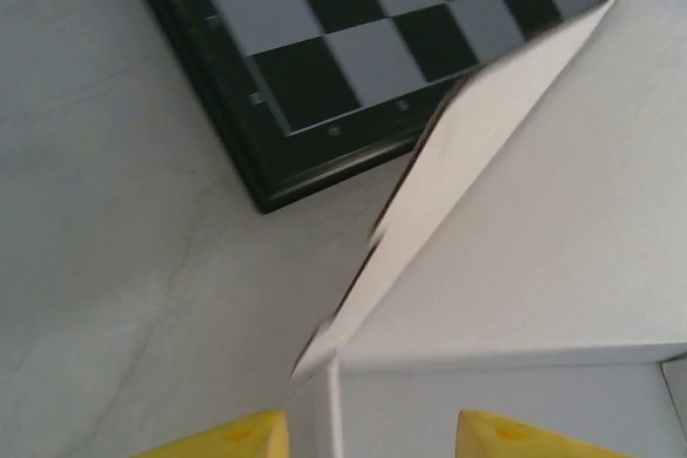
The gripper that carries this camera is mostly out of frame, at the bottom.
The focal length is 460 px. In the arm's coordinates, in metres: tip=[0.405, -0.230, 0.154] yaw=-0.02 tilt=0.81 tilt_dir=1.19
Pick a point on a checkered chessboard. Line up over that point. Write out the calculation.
Checkered chessboard: at (335, 48)
Spot straight below the gripper: (271, 417)
Offset right in the picture ≈ 0.013 m
Offset up in the picture ≈ 0.168 m
Picture right, in the arm's axes = (cos(yaw), sin(yaw)) = (cos(-0.02), sin(-0.02)) = (1.000, -0.020)
Picture up, in the arm's axes = (-sin(yaw), cos(yaw)) = (0.020, 1.000)
Move = offset right * picture right + offset up * picture up = 0.013 * (1.000, -0.020) + 0.168 * (0.020, 1.000) = (0.016, 0.168) m
Target = tip + move = (0.405, -0.230) + (0.016, 0.168) = (0.421, -0.062) m
Length of the move = sqrt(0.016^2 + 0.168^2) = 0.169 m
Lined up to begin with (within 0.02 m)? 0.169 >= 0.02, so no
